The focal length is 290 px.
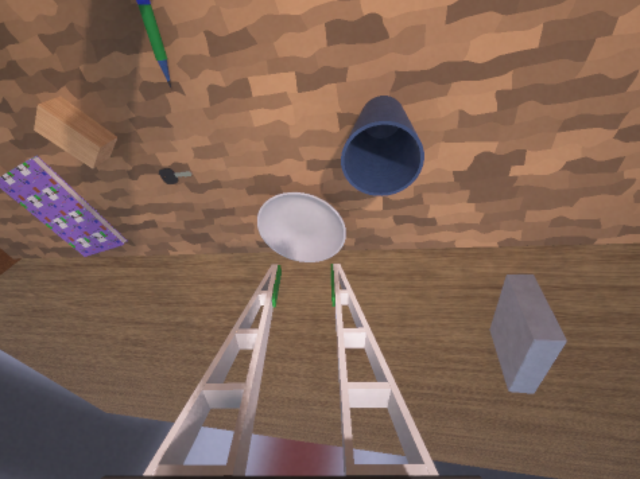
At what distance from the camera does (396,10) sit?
26.9 cm

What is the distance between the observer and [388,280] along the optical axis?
1643mm

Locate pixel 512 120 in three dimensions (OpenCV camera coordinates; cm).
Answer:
(21.0, -13.0, 31.6)

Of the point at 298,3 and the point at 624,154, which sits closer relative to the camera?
the point at 298,3

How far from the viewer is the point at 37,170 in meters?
0.465

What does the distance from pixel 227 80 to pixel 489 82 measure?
0.286 meters

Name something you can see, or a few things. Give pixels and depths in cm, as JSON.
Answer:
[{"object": "marker", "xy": [152, 32], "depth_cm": 30.4}, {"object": "bowl", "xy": [301, 226], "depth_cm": 46.2}, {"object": "cup", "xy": [381, 150], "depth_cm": 33.0}, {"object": "book", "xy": [59, 207], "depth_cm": 51.7}, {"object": "key", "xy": [171, 175], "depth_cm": 43.8}, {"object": "block", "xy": [74, 132], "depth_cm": 37.7}]

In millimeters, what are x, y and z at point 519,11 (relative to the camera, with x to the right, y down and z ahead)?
(178, -203, 256)

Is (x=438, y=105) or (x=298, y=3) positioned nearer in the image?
(x=298, y=3)

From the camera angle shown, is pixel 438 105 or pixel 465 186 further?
pixel 465 186

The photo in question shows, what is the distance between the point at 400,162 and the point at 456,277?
1.428 metres

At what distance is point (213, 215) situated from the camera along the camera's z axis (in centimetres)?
48.4

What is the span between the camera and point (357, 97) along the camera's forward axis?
32.5cm

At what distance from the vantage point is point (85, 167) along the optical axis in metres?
0.459

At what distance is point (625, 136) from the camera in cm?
30.9

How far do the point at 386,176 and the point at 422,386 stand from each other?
2605mm

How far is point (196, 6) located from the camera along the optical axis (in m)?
0.292

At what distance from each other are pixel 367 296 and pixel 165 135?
1.540 m
